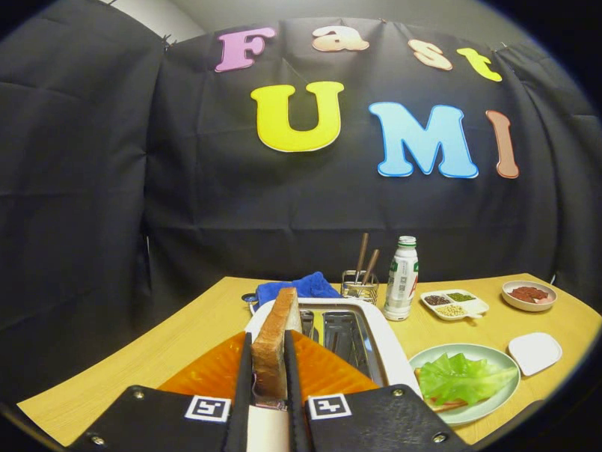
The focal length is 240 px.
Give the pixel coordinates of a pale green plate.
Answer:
(499, 399)

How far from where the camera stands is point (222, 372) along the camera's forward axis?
0.280ft

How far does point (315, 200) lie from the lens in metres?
0.765

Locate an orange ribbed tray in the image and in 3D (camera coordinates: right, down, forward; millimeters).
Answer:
(207, 370), at (-39, 73, 85)

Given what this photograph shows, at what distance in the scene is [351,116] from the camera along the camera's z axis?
734 mm

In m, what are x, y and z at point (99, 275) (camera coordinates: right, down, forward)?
(-0.675, 0.185, 0.608)

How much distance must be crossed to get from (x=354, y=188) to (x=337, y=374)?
0.709 metres

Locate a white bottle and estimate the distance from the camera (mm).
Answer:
(401, 278), 471 mm

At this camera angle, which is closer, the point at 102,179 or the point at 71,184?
the point at 71,184

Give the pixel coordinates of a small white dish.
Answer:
(535, 352)

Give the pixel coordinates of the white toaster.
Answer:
(383,347)

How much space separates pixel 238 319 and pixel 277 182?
497 mm

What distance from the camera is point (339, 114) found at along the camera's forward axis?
737mm

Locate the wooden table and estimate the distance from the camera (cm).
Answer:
(158, 355), 31.0 cm

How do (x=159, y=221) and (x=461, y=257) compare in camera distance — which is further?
(x=159, y=221)

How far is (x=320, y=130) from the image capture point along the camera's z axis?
2.450ft

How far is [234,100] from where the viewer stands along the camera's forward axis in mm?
779

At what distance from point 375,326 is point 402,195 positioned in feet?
2.103

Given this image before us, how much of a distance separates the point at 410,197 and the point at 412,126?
0.919 feet

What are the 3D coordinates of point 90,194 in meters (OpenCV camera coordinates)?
(-0.681, -0.131, 0.580)

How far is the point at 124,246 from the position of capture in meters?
0.734

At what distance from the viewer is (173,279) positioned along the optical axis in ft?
2.816

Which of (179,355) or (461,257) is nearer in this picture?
(179,355)
